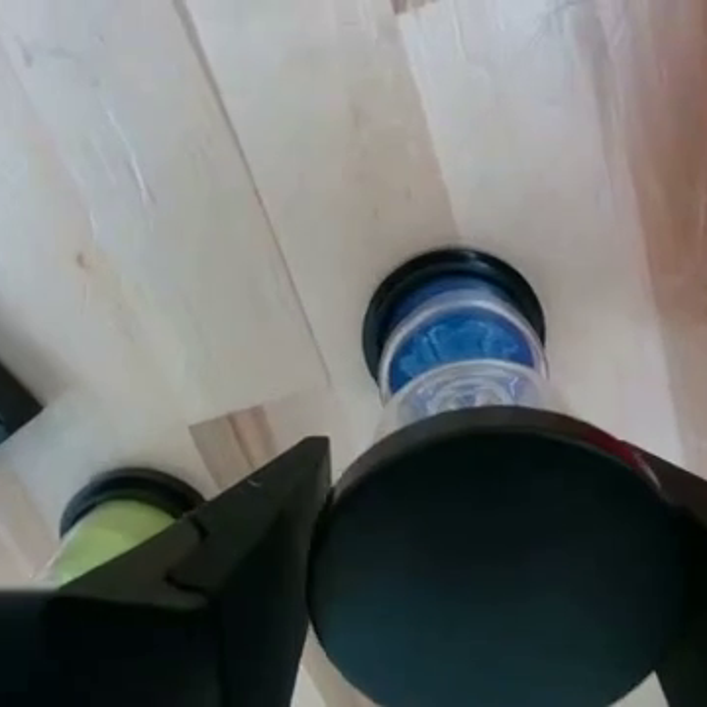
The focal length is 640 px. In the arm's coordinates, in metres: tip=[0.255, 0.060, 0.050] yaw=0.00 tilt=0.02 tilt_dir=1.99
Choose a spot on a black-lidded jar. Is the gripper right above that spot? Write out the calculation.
Black-lidded jar: pixel (493, 570)
Where the gripper would land: (468, 467)
Gap right in the picture ≈ 0.000 m
Gap up in the picture ≈ 0.007 m (measured in the arm's xy plane; from this camera angle, the point appears below the landing spot)
Picture right, in the arm's axes = (cos(yaw), sin(yaw)) = (cos(0.00), sin(0.00)) = (1.000, 0.000)
Picture up, in the arm's axes = (-sin(yaw), cos(yaw)) = (0.000, 1.000)
Move = gap right · picture right + gap up · picture up = 0.000 · (1.000, 0.000) + 0.007 · (0.000, 1.000) = (0.000, 0.007) m
Target = tip + move = (0.255, 0.060) + (0.000, 0.007) = (0.255, 0.067) m
Distance to move = √(0.000² + 0.007²) = 0.007 m
Lined up (within 0.02 m)? 0.007 < 0.02, so yes
